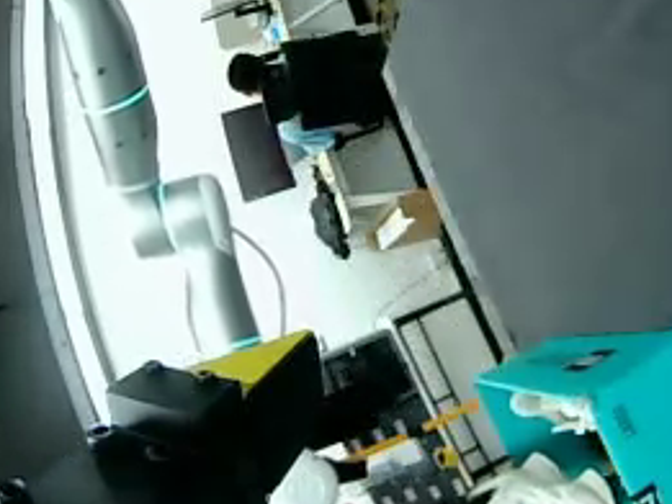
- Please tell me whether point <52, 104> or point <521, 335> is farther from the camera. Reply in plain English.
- Point <52, 104> is farther.
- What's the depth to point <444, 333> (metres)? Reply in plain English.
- I'd estimate 3.47 meters.
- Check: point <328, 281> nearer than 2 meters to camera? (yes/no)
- No
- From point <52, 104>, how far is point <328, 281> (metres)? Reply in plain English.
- Straight line: 2.42 meters.
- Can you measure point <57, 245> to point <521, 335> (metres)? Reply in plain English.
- Estimated: 3.02 meters.
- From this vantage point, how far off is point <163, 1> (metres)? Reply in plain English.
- That's 3.70 meters.
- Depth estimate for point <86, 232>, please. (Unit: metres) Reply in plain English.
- Roughly 3.48 meters.
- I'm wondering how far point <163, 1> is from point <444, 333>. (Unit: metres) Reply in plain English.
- 3.12 meters or so.
